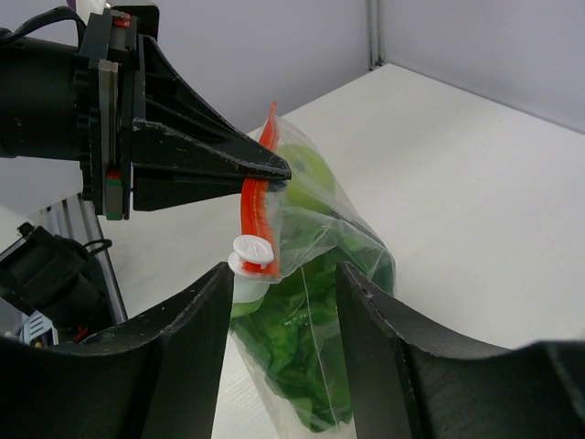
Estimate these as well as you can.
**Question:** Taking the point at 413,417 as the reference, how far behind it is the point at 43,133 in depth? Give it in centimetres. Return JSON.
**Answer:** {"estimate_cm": 10.0}

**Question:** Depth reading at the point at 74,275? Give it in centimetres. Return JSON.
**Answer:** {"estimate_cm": 42.0}

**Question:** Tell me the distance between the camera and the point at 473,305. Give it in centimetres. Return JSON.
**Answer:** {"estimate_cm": 39.0}

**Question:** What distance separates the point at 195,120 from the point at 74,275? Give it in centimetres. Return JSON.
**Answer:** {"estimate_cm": 32.9}

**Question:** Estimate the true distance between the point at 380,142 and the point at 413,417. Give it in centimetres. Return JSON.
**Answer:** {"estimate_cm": 60.5}

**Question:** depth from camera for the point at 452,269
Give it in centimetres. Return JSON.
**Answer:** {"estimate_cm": 42.5}

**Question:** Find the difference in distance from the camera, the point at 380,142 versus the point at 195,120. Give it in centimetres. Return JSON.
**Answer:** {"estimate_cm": 43.4}

